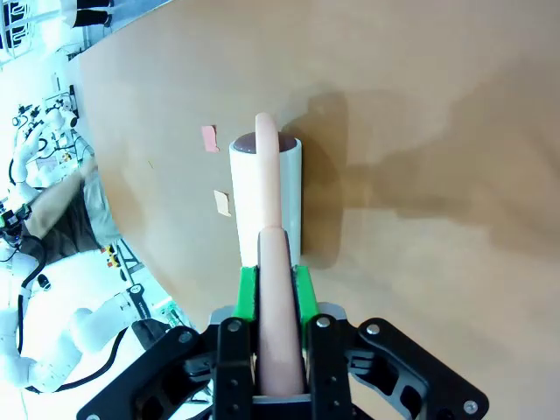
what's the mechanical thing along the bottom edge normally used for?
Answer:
it's used for grabbing and holding things.
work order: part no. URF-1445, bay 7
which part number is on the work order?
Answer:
URF-1445
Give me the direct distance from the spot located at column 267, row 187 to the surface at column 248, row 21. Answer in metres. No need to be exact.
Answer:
0.13
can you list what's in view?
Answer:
a white cylinder with a dark top, a long beige piece, two small paper-like squares, a black gripper with green tips, a brown tabletop, some white robot arms and part of a person.
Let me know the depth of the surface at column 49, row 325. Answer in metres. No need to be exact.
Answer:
2.92
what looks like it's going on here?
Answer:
a gripper reaching for a white cylinder
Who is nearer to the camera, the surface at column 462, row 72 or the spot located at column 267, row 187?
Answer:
surface at column 462, row 72
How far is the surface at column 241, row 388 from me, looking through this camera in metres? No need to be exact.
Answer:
0.08
